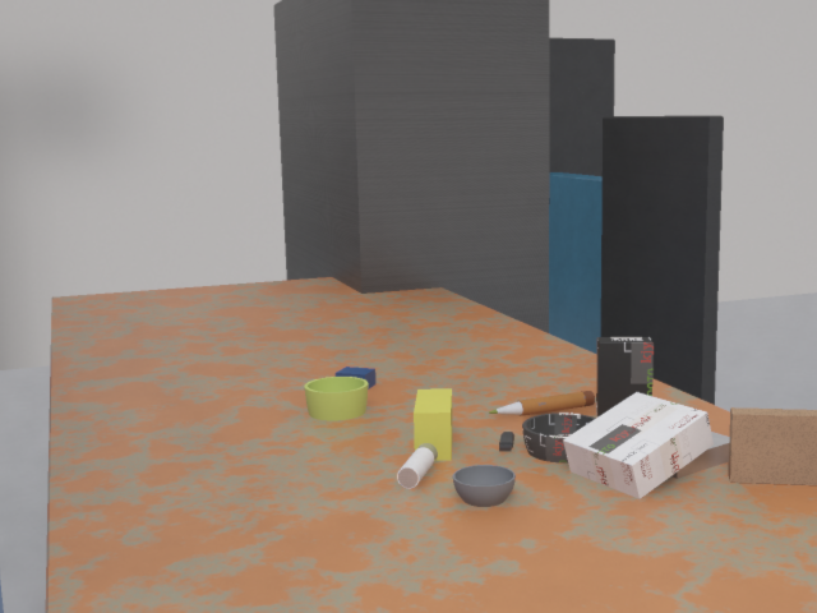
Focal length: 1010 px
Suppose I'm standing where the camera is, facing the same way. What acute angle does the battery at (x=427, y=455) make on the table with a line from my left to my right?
74°
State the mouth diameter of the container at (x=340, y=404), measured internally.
6 cm
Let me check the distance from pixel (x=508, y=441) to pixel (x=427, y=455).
11 cm
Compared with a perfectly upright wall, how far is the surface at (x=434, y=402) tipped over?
90°
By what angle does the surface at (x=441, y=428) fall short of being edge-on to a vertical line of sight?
0°
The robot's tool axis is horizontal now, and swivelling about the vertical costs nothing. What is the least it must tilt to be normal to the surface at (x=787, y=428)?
0°
